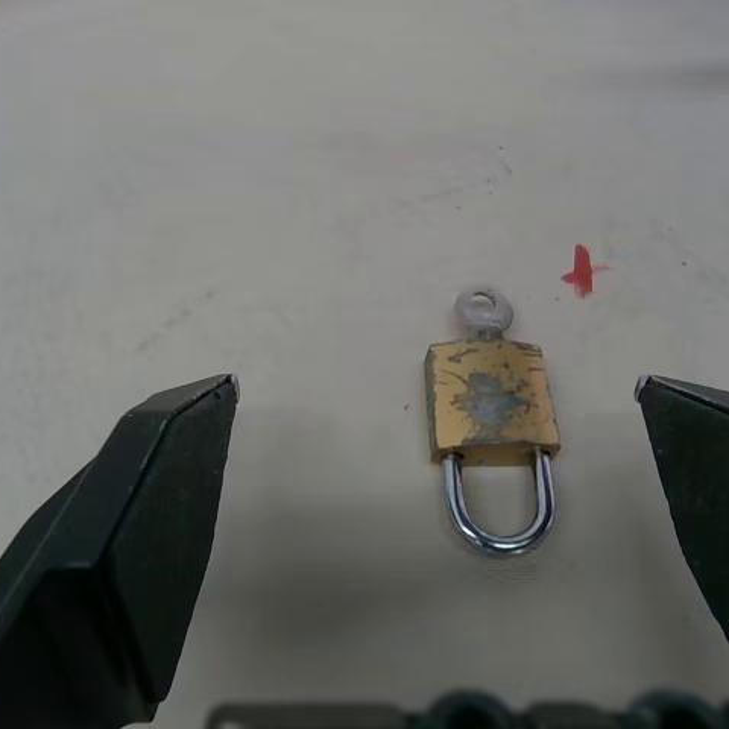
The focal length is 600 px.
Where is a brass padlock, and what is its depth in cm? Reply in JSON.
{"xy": [492, 404], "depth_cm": 11.5}
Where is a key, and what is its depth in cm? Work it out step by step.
Pixel: (483, 312)
Edges: (456, 315), (512, 315)
Size in the image = 512 - 456 = 56 px
Real size ≈ 1.3 cm
Distance = focal length * real size / size in the image = 600 * 1.3 / 56 = 13.9 cm
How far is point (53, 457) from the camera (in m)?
0.12
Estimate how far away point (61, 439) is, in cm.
11.8
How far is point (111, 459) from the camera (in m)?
0.07
